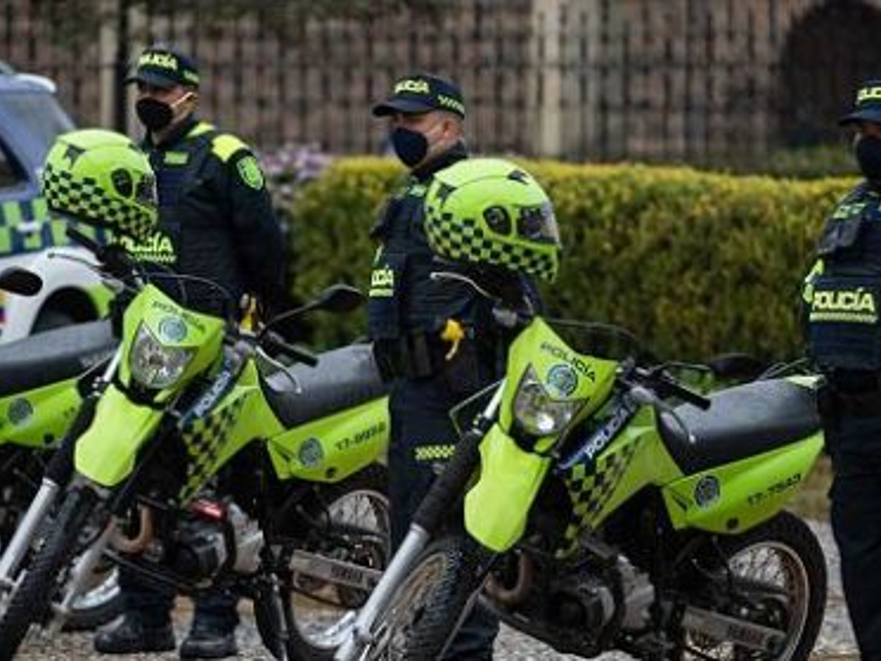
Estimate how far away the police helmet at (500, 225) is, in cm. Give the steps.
Opposite edges: (422, 218), (557, 217)
Actual size ≈ 31.4 cm
Apparent size = √((557 − 422)² + (218 − 217)²) = 135 px
Focal length ≈ 7210 px
Distance from the camera = focal length × actual size / apparent size = 7210 × 31.4 / 135 = 1677.0 cm
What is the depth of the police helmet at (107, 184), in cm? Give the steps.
Opposite edges: (41, 186), (157, 186)
Actual size ≈ 30.8 cm
Apparent size = 157 − 41 = 116 px
Distance from the camera = focal length × actual size / apparent size = 7210 × 30.8 / 116 = 1914.4 cm
